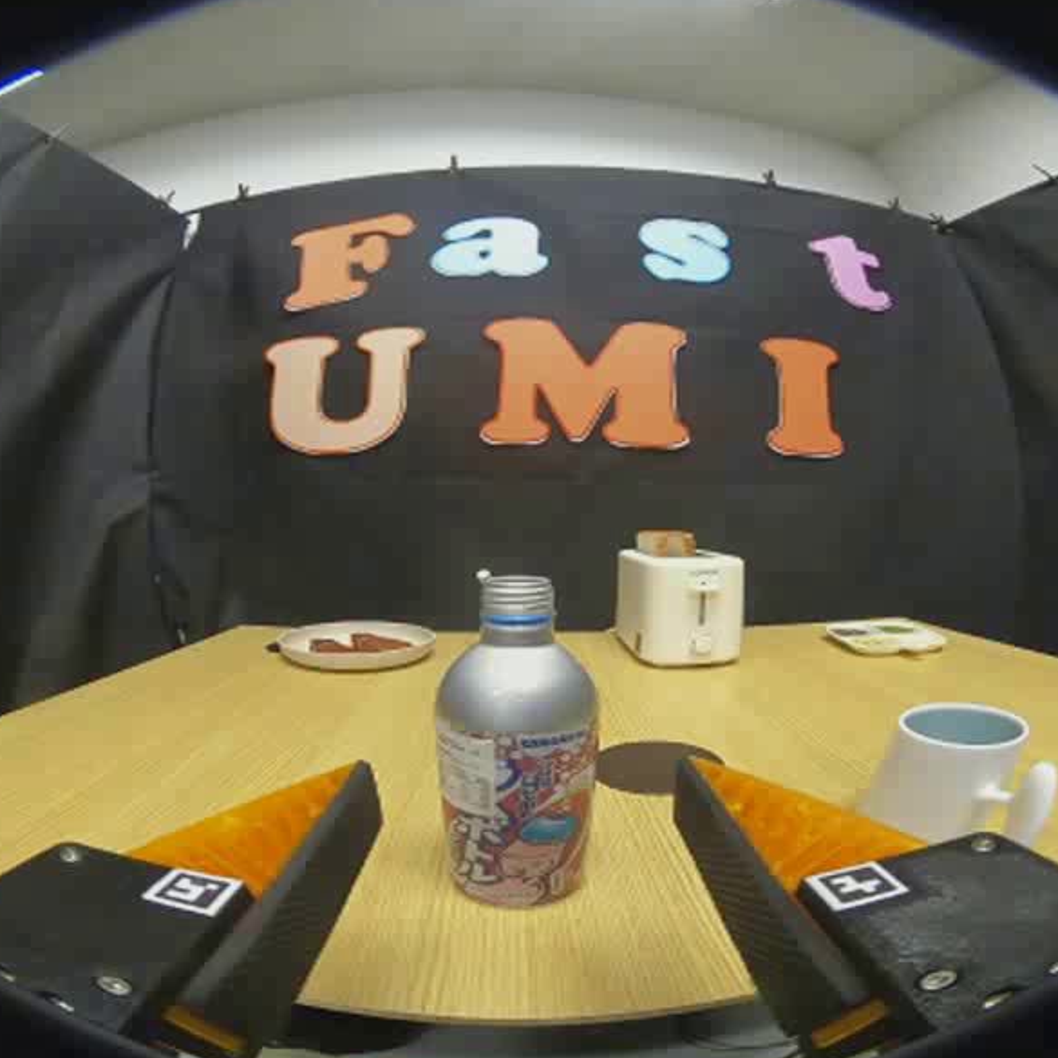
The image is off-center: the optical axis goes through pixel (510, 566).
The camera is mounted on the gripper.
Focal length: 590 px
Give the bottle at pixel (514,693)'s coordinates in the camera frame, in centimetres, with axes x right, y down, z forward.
(0.4, 5.2, 20.6)
